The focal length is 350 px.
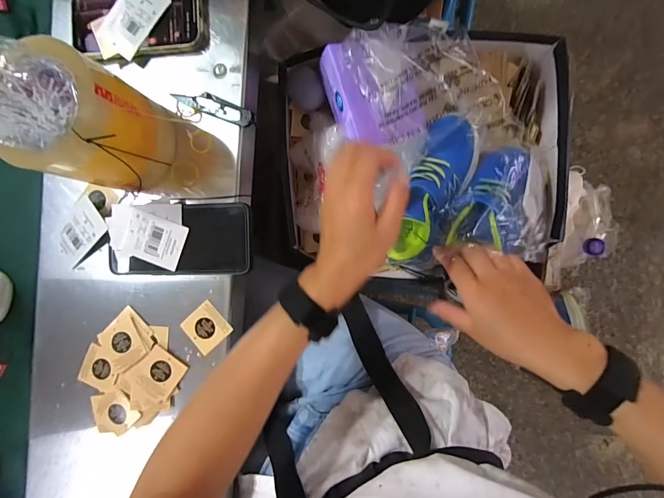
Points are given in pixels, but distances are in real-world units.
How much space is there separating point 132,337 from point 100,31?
33.4 cm

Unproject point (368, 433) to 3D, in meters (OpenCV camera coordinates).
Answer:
(0.036, 0.185, 0.355)

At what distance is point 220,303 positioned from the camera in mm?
382

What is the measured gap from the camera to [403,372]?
1.357 feet

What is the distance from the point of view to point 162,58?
39.1 cm

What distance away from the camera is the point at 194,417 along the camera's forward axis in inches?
10.48

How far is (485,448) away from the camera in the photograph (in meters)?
0.369

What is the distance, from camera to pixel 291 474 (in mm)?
368

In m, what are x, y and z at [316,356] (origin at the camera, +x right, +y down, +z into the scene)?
(-0.020, 0.135, 0.444)

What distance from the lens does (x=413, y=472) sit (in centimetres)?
28.7

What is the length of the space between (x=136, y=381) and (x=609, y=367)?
0.446 meters

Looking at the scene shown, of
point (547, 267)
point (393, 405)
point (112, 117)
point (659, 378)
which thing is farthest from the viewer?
point (659, 378)

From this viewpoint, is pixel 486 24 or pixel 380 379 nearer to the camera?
pixel 380 379

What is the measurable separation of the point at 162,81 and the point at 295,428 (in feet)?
1.384

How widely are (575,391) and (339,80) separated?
1.295 feet

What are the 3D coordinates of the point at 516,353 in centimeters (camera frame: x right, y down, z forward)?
(16.1, 9.1, 31.1)

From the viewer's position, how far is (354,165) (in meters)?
0.287

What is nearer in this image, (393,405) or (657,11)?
(393,405)

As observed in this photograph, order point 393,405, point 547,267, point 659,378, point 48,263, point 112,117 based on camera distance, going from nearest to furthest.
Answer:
1. point 112,117
2. point 393,405
3. point 48,263
4. point 547,267
5. point 659,378

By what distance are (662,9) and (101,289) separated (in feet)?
5.022

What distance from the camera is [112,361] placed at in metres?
0.387

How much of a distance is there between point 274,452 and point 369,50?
0.478 meters

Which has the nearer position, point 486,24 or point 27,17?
point 27,17
